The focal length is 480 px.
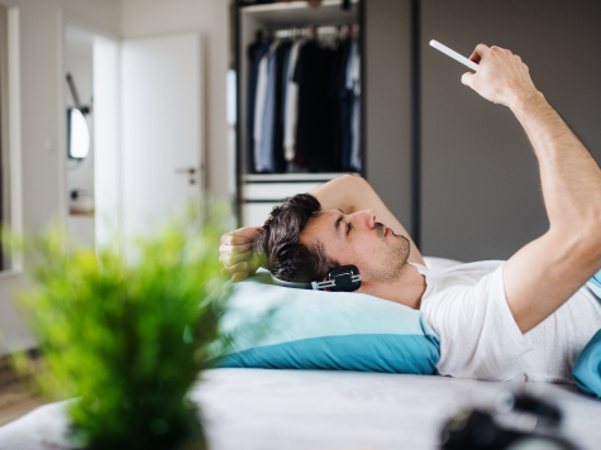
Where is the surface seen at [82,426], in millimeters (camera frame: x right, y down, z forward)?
(-162, 150, 360)

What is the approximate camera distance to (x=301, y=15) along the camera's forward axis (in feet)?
11.7

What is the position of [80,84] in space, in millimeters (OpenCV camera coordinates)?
(-2569, -1646, 5680)

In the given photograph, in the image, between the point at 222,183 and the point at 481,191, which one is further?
the point at 222,183

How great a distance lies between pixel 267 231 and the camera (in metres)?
1.37

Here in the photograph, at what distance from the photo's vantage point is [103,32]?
3.87 metres

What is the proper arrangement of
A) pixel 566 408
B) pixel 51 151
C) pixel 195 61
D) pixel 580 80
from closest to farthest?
pixel 566 408
pixel 580 80
pixel 51 151
pixel 195 61

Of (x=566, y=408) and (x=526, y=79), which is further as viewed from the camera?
(x=526, y=79)

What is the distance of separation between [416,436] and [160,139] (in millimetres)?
3733

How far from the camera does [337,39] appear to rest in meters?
3.47

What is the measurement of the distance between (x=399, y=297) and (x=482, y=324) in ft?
1.13

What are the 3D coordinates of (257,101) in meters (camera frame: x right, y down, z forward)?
(-0.31, -0.88, 3.46)

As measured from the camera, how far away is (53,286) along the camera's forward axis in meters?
0.35

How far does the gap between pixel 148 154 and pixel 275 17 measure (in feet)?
4.89

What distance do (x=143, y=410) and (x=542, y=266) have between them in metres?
0.68

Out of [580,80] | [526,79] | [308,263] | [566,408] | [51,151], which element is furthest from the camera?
[51,151]

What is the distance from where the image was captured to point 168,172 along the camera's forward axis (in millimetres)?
3960

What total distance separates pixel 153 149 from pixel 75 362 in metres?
3.86

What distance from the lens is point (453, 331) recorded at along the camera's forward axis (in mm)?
909

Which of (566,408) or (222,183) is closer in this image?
(566,408)

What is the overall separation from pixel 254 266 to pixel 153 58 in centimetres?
389

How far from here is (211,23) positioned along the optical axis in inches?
157

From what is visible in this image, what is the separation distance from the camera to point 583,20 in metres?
2.51
